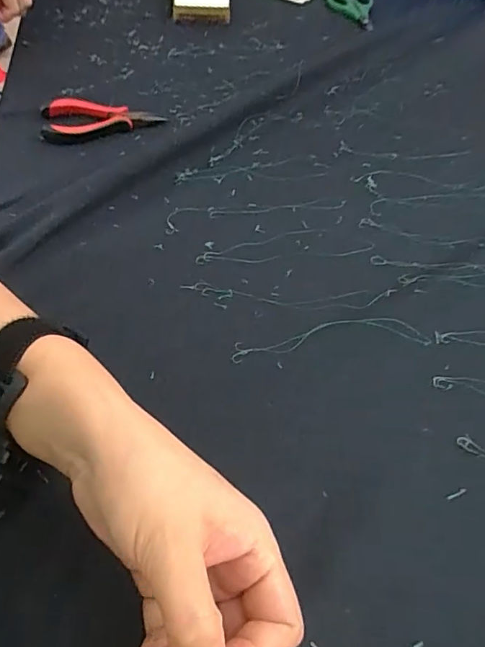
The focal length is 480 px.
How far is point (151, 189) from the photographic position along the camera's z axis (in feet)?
1.435

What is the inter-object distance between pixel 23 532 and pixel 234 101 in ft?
1.479

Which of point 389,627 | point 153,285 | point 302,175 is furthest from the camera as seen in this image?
point 302,175

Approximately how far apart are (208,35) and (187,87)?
0.103m

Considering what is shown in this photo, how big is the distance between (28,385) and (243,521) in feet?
0.402

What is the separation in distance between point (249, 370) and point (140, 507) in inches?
6.67

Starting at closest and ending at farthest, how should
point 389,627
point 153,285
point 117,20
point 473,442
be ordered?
point 389,627, point 473,442, point 153,285, point 117,20

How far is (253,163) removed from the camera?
1.557 feet

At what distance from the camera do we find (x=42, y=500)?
0.809ft

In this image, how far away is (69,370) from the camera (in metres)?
0.227

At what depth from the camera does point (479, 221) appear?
45.6 cm

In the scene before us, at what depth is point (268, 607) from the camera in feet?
0.623

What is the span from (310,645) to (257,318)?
0.215 meters

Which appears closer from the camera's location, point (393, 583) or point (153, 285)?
point (393, 583)

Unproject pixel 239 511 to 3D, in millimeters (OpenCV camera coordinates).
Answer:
(-2, 82, 202)

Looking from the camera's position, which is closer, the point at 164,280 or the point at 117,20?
the point at 164,280

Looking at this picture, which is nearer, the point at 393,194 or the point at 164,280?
the point at 164,280

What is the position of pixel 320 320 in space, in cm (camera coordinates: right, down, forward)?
(5.8, 0.0, 37.3)

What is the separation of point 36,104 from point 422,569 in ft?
1.697

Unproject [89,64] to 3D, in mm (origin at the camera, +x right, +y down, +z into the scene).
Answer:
(-171, -282, 538)

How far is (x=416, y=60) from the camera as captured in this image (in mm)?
623

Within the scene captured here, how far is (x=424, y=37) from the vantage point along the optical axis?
65.4cm

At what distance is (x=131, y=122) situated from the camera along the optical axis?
48.3 cm
